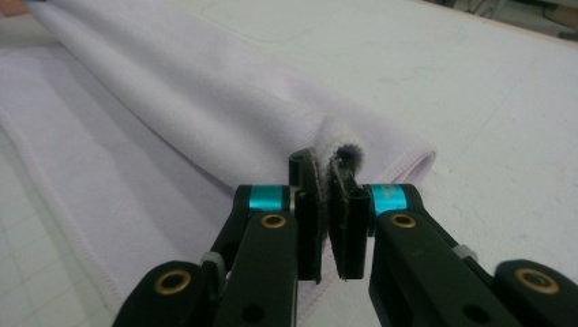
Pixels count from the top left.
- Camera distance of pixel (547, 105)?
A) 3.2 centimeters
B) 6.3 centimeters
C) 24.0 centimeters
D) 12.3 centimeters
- C
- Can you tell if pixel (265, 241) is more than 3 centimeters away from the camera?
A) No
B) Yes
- B
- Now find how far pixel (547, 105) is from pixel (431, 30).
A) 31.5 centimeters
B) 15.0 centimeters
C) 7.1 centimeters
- B
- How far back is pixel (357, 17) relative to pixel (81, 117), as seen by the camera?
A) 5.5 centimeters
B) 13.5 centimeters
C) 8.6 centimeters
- B
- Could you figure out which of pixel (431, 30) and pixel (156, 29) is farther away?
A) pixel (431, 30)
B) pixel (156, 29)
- A
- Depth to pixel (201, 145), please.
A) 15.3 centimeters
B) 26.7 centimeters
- A
